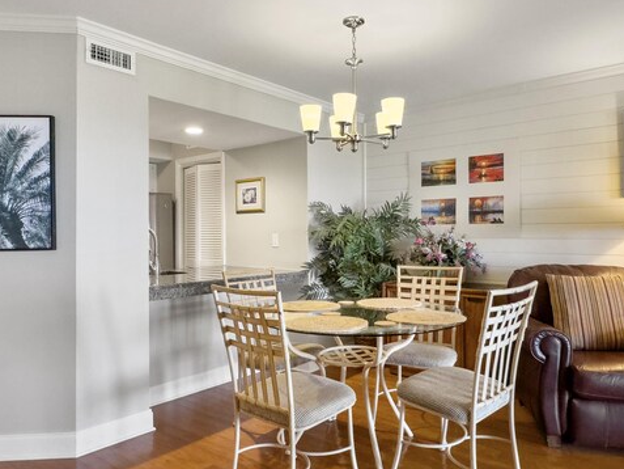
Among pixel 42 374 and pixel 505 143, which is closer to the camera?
pixel 42 374

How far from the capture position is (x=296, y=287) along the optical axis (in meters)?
4.40

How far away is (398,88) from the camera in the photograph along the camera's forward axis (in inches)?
160

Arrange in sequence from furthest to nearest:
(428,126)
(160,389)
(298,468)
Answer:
1. (428,126)
2. (160,389)
3. (298,468)

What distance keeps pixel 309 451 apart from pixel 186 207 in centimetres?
346

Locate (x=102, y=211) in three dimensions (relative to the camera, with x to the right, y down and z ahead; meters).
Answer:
(-1.26, -0.14, 2.92)

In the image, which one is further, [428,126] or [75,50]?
[428,126]

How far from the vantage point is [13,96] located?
2772 millimetres

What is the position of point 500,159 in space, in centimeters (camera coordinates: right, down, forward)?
(164, -65, 411)

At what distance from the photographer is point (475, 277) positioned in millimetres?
4228

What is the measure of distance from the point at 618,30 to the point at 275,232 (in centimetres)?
309

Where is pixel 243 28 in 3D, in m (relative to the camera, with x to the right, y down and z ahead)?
(-0.41, -1.23, 2.89)

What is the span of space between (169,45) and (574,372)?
319 centimetres

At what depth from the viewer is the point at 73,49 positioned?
2804 mm

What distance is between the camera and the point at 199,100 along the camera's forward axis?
11.3ft

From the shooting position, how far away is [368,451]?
275 cm

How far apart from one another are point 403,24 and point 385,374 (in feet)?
9.11

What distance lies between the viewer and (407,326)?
2356mm

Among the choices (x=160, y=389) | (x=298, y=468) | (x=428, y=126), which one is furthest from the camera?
(x=428, y=126)

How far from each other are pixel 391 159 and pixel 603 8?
7.73 feet

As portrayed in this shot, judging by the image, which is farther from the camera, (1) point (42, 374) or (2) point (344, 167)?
(2) point (344, 167)

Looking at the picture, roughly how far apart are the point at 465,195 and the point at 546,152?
76 cm

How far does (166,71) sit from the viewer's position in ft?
10.7
